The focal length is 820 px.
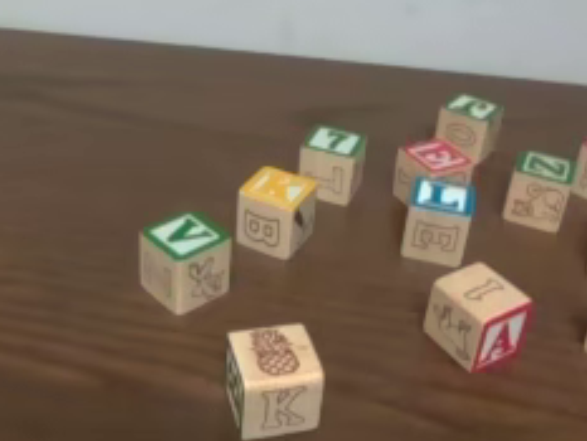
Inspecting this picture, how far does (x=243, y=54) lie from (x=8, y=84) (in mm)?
172

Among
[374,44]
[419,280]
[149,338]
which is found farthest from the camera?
[374,44]

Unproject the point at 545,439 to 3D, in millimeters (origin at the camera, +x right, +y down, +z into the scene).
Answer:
(96, 84, 322)

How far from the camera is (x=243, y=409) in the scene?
298 millimetres

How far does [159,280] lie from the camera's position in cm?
36.2

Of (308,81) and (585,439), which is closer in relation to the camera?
(585,439)

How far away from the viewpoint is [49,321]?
0.352 metres

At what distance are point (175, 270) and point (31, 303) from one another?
0.224 feet

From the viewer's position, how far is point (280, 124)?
0.520m

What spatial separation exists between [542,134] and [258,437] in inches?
12.52

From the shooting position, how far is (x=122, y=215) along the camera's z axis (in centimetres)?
42.2

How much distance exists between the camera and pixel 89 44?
60.7 cm

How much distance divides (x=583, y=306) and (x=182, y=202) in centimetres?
20.6

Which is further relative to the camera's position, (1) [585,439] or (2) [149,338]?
(2) [149,338]

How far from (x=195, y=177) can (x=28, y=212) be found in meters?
0.094

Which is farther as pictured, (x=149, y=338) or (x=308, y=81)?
(x=308, y=81)

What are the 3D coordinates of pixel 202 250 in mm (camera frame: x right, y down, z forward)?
(-40, 13, 353)

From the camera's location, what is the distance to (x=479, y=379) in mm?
346

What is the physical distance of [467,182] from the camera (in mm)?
439

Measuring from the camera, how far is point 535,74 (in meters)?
0.614

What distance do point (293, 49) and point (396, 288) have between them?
28.2 cm

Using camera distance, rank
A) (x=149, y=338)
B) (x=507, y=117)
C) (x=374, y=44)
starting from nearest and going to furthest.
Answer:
(x=149, y=338) < (x=507, y=117) < (x=374, y=44)

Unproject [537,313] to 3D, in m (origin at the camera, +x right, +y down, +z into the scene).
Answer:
(0.112, 0.043, 0.386)
